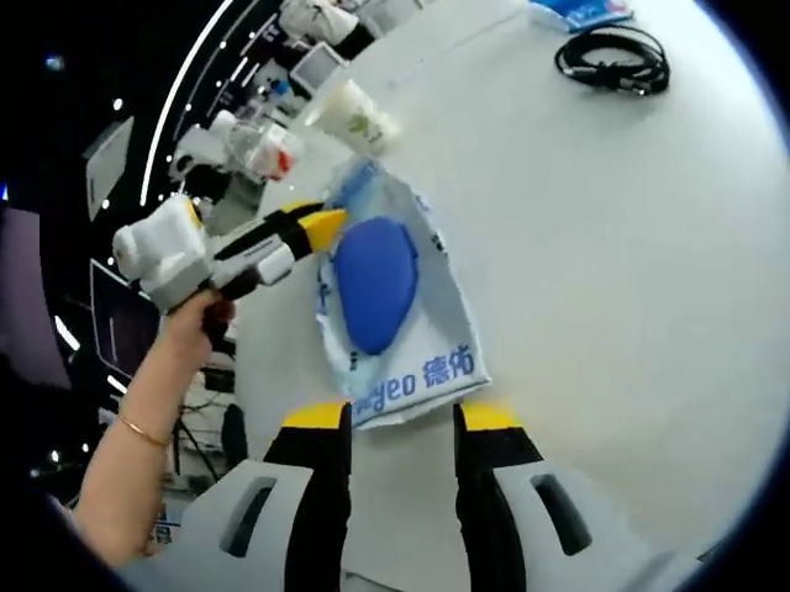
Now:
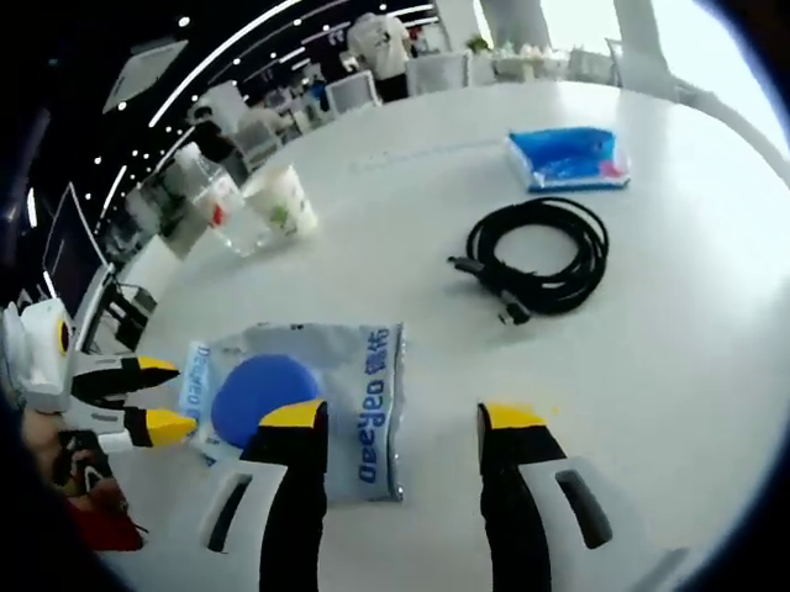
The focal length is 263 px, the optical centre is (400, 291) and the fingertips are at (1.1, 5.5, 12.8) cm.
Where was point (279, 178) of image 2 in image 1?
[345, 88]
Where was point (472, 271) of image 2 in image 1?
[586, 78]
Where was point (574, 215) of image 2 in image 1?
[620, 36]
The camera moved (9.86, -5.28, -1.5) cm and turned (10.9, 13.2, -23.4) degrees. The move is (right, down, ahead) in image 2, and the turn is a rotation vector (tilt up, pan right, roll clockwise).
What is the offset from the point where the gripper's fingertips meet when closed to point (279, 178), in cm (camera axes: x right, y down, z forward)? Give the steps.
Same point in image 1: (345, 88)
Lens distortion: too large to triangulate
Estimated depth ≈ 22.8 cm
Right of the camera ≈ -12.2 cm
Down from the camera ≈ -11.5 cm
From the fingertips = (right, down, depth) - fingertips = (-12.2, -11.5, 22.8) - (1.1, 5.5, 12.8) = (-13.3, -17.0, 10.0) cm
Between the fingers? no
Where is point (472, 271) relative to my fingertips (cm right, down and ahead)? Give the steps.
Same point in image 1: (586, 78)
Lens distortion: too large to triangulate
Estimated depth ≈ 15.9 cm
Right of the camera = (x - centre x) * depth / focal length = (472 - 400) * 15.9 / 263 = 4.4 cm
Down from the camera = (y - centre y) * depth / focal length = (271 - 291) * 15.9 / 263 = -1.2 cm
From the fingertips = (right, down, depth) - fingertips = (4.4, -1.2, 15.9) - (1.1, 5.5, 12.8) = (3.3, -6.7, 3.1) cm
Between the fingers? no
